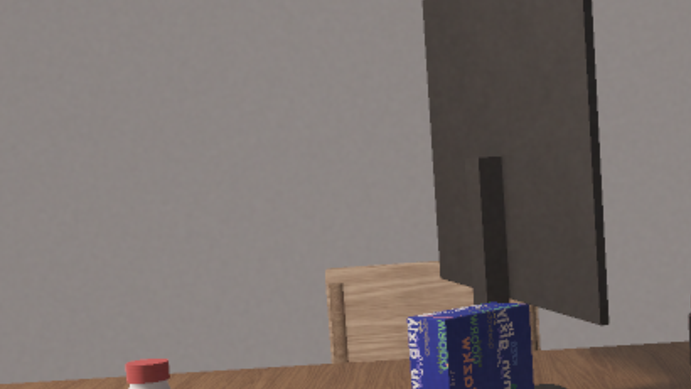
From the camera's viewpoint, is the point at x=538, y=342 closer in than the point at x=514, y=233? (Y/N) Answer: N
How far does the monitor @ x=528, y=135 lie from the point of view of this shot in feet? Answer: That's 4.0 ft.
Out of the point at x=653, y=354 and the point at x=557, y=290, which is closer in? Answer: It's the point at x=557, y=290.
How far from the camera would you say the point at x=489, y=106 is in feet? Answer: The camera is 4.4 ft from the point at x=489, y=106.
